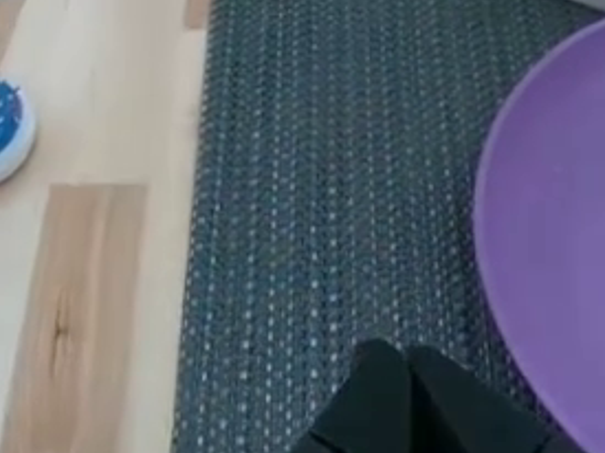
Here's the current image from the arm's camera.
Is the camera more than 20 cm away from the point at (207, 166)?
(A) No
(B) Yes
(B)
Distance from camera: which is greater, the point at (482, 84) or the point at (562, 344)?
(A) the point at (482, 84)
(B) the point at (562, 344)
(A)
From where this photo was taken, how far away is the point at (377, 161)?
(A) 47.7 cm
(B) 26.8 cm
(B)
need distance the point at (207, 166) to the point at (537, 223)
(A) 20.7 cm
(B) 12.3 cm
(B)
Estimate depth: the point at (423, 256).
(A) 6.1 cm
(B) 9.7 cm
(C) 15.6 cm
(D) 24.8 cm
(D)
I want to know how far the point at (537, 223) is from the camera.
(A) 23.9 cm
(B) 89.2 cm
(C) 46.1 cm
(A)
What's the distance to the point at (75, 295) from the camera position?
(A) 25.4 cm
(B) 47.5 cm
(A)
